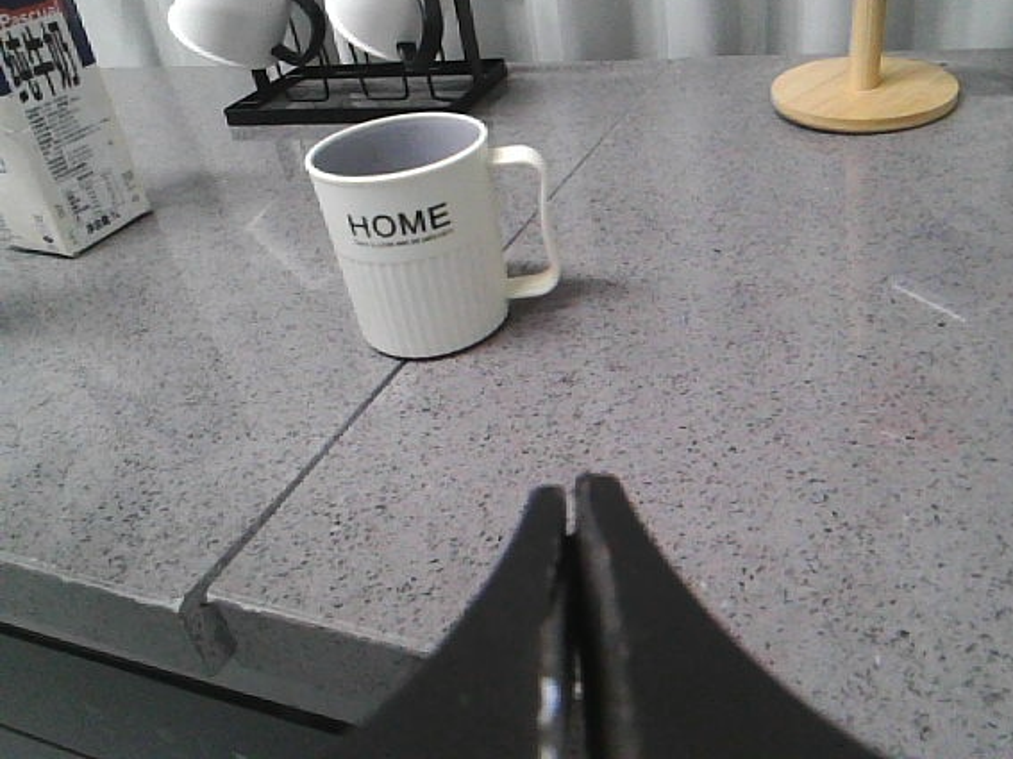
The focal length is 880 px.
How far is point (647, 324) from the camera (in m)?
0.43
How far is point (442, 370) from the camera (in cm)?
41.5
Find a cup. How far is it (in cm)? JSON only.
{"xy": [418, 234], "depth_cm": 38.6}
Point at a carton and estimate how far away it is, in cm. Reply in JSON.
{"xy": [63, 99], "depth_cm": 54.8}
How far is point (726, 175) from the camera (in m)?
0.56
